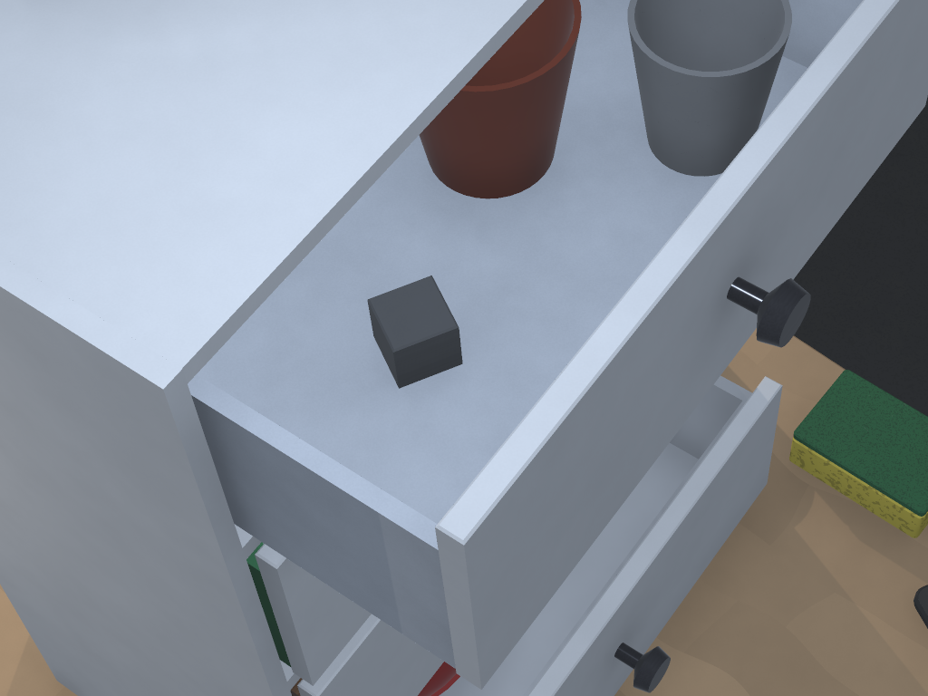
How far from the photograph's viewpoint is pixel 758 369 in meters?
1.276

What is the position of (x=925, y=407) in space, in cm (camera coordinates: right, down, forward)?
(56.3, 7.2, 226.7)

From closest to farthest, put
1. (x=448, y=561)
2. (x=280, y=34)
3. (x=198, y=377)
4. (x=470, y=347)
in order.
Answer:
(x=448, y=561) < (x=198, y=377) < (x=280, y=34) < (x=470, y=347)

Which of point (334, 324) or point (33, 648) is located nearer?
point (334, 324)

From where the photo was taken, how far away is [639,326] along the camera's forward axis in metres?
0.659

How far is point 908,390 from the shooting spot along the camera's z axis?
2282 millimetres

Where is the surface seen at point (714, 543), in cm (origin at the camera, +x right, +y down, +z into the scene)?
(15.7, 12.3, 116.7)

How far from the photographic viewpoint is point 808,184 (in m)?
0.757

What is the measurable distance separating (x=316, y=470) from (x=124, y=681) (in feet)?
1.434

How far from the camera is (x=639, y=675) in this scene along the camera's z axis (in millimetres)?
1069

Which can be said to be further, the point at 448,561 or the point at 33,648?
the point at 33,648

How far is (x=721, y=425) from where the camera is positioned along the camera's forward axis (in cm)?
117.3

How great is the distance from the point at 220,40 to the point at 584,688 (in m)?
0.487

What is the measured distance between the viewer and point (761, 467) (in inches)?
46.25

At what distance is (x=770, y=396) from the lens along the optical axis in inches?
43.65

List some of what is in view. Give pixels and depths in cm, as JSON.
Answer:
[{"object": "sponge", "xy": [868, 450], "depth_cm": 119.4}]

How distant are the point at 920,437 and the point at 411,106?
60.3cm

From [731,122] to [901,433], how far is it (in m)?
0.453
